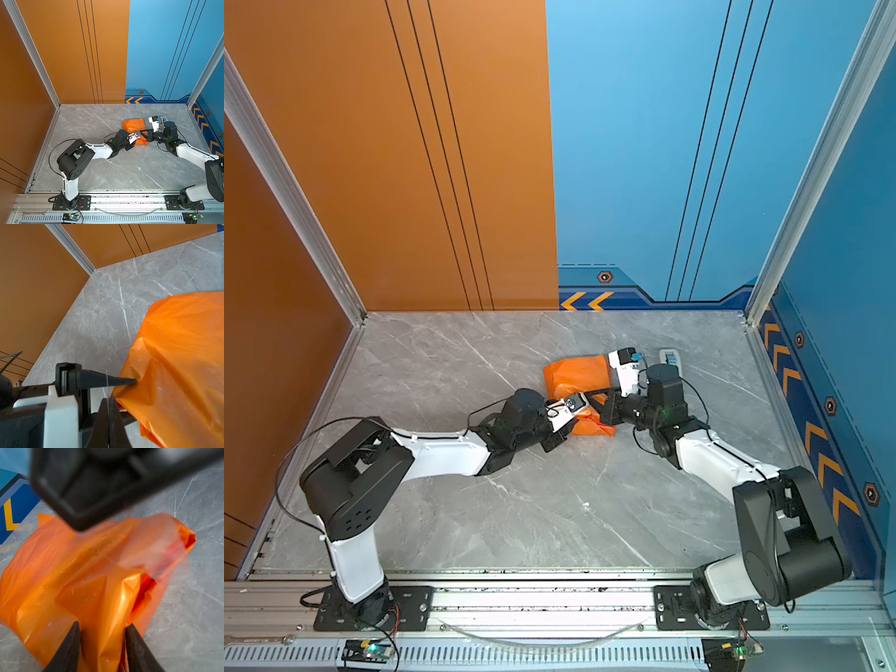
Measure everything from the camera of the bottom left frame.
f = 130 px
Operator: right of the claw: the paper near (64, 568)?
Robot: no
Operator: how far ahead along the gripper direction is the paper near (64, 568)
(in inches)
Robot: 1.7 inches
